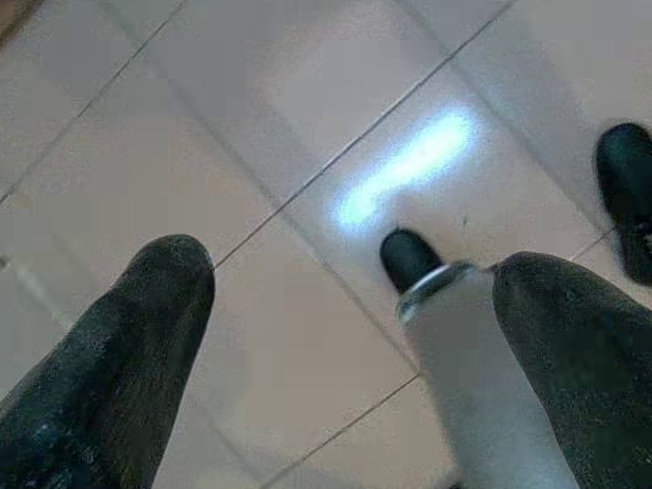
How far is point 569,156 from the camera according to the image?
59.6cm

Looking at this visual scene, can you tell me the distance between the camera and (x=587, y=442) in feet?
0.239

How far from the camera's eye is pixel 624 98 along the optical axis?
1.890ft

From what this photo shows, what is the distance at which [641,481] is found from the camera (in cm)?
6.2

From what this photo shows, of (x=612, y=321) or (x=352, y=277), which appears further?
(x=352, y=277)

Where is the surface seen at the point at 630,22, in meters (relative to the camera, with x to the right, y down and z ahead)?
(0.358, -0.261, 0.566)

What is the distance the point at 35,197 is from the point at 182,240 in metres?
0.728

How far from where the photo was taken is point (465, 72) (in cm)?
60.6

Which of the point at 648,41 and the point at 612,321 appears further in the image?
the point at 648,41

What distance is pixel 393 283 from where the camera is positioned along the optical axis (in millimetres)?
652

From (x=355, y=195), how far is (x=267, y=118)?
6.07 inches

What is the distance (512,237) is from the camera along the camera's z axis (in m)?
0.612

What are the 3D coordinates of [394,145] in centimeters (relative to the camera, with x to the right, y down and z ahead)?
(9.0, -12.9, 63.2)

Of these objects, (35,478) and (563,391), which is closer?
(35,478)

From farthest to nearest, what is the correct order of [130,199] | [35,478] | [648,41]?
[130,199]
[648,41]
[35,478]

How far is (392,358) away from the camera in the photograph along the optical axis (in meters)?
0.657

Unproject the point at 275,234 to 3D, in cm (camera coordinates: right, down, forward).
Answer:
(-7.0, -1.4, 66.8)

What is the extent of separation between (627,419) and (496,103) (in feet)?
1.980

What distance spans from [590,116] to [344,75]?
12.12 inches

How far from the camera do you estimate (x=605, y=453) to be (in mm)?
69

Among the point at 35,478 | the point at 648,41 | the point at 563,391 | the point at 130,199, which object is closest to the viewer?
the point at 35,478

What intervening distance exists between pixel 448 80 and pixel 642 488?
60.8 cm

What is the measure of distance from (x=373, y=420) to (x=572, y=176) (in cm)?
41.6
